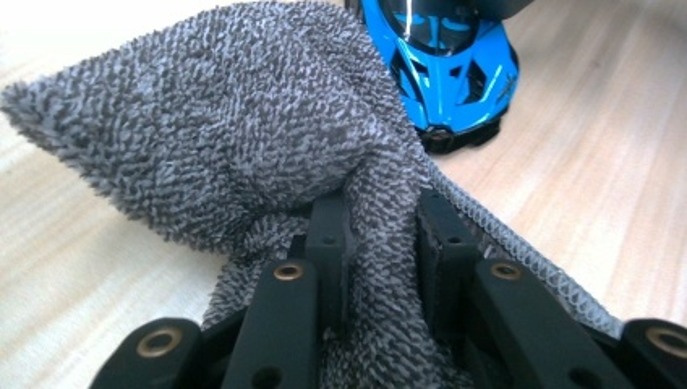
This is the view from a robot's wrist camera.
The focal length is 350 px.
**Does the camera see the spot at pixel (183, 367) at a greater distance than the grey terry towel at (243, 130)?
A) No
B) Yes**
A

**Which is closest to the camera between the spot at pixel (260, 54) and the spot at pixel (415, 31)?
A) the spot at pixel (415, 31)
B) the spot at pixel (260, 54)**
B

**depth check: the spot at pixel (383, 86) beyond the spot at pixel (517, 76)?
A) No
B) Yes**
A

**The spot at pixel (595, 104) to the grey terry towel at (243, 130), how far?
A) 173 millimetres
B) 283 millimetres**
A

